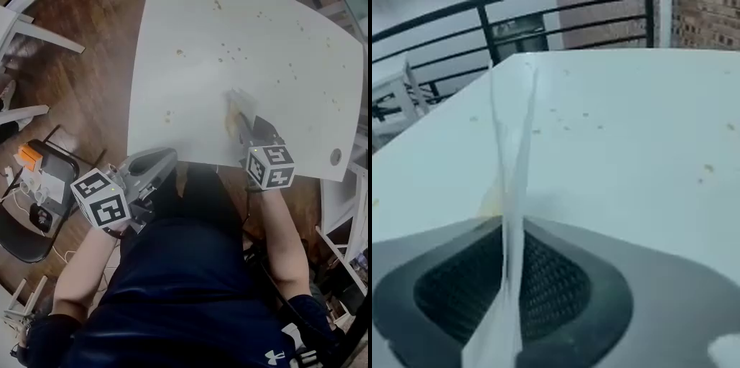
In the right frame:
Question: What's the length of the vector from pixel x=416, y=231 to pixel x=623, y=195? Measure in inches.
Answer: 6.9 in

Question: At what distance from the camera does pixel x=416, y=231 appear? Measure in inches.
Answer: 6.7 in.

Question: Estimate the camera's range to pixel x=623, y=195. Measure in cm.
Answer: About 17.7 cm from the camera.

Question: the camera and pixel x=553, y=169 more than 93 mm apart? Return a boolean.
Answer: true

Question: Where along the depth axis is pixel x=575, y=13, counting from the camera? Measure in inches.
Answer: Estimated at 148.0 in.

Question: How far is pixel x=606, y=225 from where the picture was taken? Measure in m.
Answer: It's about 0.162 m away.

